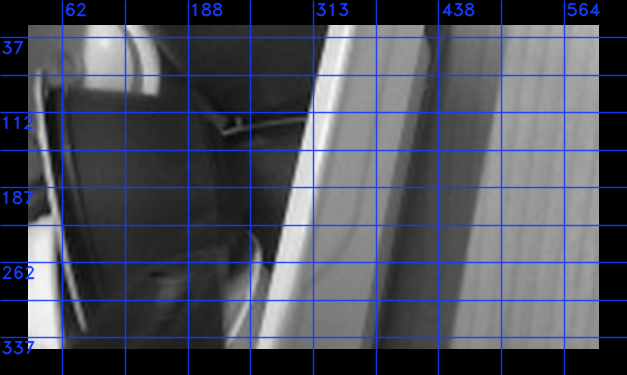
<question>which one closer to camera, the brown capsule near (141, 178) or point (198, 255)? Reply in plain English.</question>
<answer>That would be point (198, 255).</answer>
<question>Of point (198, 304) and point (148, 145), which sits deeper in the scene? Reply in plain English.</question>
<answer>Point (148, 145) is further away.</answer>
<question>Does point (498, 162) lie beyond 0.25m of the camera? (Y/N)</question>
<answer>N.</answer>
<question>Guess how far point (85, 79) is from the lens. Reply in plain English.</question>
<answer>Depth: 0.160m.</answer>
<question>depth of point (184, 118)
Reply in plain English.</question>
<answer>0.141m, roughly.</answer>
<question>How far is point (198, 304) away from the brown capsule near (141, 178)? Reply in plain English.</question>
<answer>About 0.049m.</answer>
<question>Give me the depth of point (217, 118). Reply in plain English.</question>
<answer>0.157m.</answer>
